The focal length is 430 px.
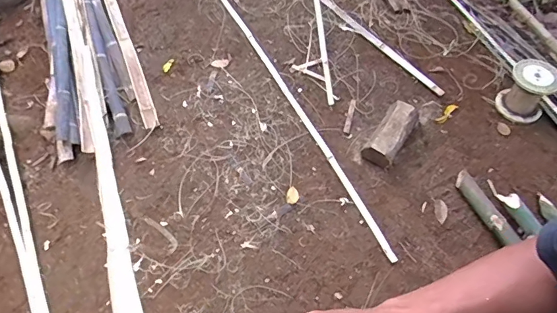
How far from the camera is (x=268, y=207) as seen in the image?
1.715 m

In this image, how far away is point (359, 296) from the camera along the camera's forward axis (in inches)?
58.50

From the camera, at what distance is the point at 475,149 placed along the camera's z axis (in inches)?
69.70

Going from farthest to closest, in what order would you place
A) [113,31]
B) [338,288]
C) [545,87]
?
[113,31], [545,87], [338,288]

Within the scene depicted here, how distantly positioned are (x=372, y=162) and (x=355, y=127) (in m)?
0.211

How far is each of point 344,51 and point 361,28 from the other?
199 mm

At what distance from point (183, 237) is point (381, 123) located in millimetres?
963

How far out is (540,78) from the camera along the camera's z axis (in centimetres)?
171.6

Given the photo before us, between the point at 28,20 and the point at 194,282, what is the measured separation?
184.5cm

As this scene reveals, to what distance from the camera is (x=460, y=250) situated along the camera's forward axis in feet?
5.053

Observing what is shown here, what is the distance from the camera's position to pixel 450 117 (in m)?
1.864

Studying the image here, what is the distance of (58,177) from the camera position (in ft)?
6.203

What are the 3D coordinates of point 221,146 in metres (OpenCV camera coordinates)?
(-0.250, -0.042, 1.884)

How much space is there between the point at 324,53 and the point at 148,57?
35.40 inches

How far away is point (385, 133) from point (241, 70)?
0.809 metres

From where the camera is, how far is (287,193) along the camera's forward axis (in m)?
1.743

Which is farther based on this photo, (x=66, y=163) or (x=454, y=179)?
(x=66, y=163)

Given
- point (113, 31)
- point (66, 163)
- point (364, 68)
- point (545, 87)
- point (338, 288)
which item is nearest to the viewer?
point (338, 288)

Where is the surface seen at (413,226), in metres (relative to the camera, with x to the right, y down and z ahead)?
(0.509, 0.265, 1.623)

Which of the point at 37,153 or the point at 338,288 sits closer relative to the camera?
the point at 338,288

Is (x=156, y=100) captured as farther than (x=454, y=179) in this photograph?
Yes

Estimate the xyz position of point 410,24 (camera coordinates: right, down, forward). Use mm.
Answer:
(678, -675, 2206)

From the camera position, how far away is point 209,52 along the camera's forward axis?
221.8 centimetres
